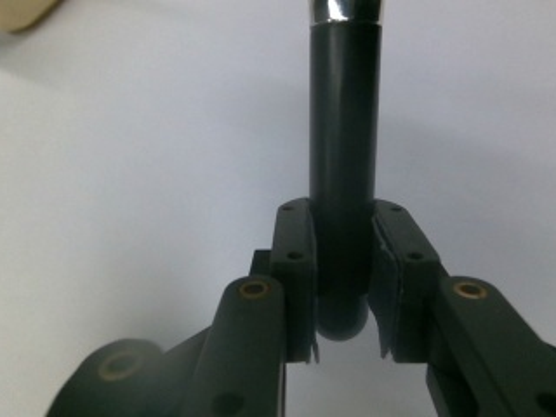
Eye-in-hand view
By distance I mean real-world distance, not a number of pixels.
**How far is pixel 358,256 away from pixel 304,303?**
0.019 metres

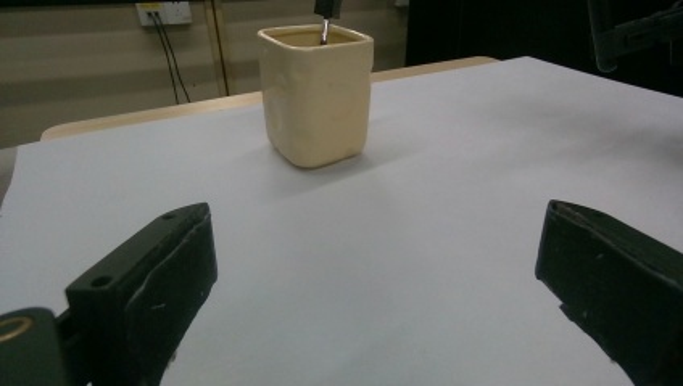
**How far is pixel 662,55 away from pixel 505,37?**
0.514 metres

